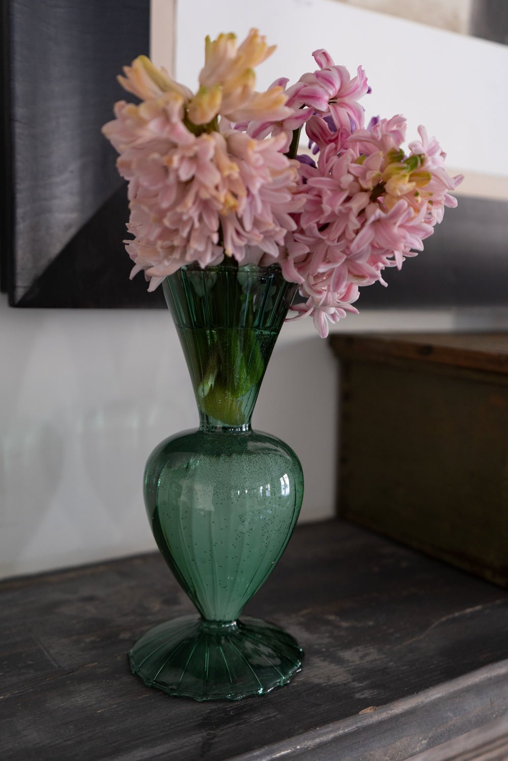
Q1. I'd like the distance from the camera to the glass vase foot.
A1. 0.570m from the camera.

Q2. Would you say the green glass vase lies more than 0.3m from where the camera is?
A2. Yes.

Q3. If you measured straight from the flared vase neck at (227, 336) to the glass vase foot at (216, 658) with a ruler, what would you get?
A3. Somewhere around 0.171m.

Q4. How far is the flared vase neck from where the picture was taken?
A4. Looks like 0.542m.

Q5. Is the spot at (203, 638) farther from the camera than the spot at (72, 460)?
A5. No.

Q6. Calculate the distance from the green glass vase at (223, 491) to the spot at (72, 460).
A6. Just about 0.210m.

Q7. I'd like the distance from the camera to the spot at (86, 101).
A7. The camera is 0.671m from the spot at (86, 101).

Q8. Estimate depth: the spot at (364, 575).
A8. Its depth is about 0.726m.

